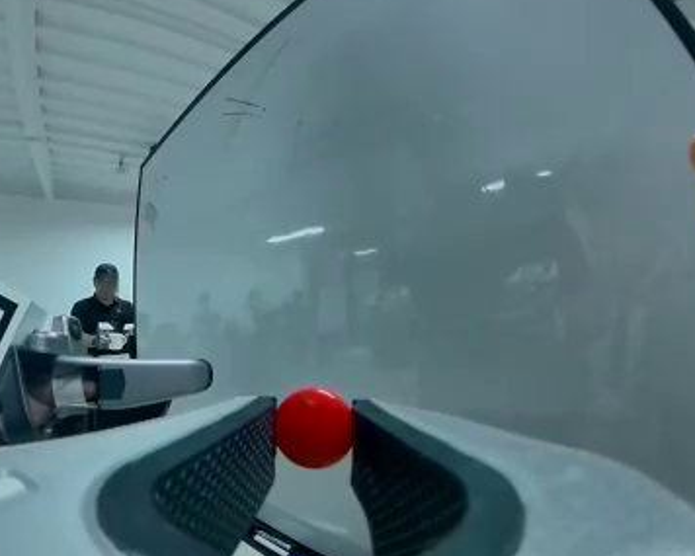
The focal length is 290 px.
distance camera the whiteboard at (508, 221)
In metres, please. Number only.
0.234
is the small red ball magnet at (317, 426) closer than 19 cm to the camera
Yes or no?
yes
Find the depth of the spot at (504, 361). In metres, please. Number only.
0.234
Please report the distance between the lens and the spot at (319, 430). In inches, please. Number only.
4.1
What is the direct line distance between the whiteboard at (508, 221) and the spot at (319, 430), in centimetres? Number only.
22.2
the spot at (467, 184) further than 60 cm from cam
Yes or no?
no
